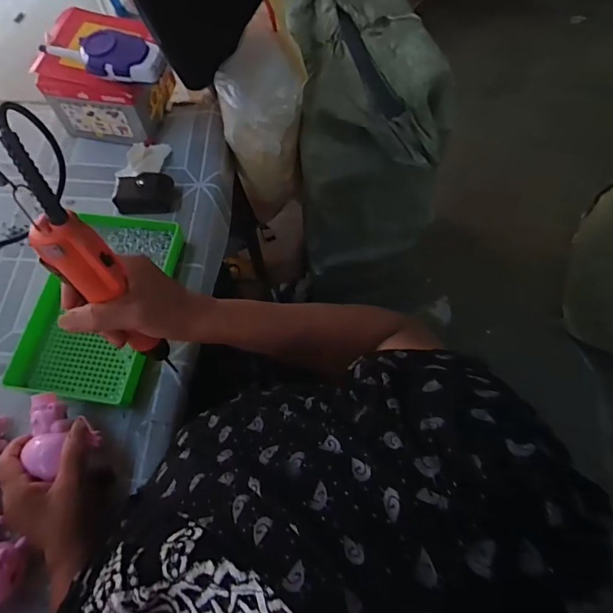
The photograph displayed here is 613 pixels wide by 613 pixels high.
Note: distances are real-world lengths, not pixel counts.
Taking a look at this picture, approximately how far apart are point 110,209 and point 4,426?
1.049ft

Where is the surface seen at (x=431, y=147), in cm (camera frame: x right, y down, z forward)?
(18.0, -23.0, 63.3)

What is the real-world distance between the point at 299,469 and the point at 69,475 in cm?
29.4

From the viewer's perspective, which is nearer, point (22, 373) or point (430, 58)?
point (22, 373)

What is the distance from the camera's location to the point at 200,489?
0.275 metres

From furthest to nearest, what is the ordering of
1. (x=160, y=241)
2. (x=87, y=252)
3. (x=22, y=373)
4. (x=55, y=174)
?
(x=55, y=174)
(x=160, y=241)
(x=22, y=373)
(x=87, y=252)

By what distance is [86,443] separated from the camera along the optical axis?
45.0 cm

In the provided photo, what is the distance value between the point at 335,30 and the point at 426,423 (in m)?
0.738

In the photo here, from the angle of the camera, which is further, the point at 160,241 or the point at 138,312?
the point at 160,241

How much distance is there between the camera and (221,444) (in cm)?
29.4

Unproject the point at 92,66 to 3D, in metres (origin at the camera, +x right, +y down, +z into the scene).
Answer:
(-0.280, -0.315, 0.574)

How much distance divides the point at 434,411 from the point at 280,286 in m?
1.028

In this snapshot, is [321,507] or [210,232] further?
[210,232]

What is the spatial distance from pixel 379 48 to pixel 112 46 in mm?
413

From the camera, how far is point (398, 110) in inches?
26.15

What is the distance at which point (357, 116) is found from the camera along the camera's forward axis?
64.6 centimetres

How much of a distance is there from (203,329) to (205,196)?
0.313 m

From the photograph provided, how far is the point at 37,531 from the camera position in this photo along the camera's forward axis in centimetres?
40.2

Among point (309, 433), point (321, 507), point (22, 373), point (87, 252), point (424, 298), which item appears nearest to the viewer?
point (321, 507)

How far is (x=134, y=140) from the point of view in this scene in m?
0.655

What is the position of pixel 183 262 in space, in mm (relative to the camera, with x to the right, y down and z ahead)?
(-165, -59, 589)

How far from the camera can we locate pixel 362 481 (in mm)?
220

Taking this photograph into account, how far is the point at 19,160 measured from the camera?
25.8cm
